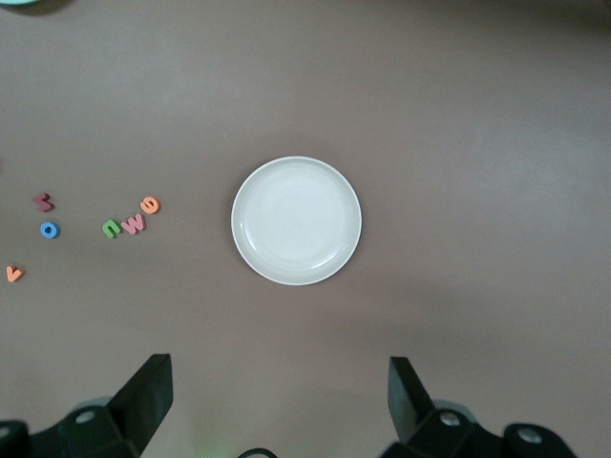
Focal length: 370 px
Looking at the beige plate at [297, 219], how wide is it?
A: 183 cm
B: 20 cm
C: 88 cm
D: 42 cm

B

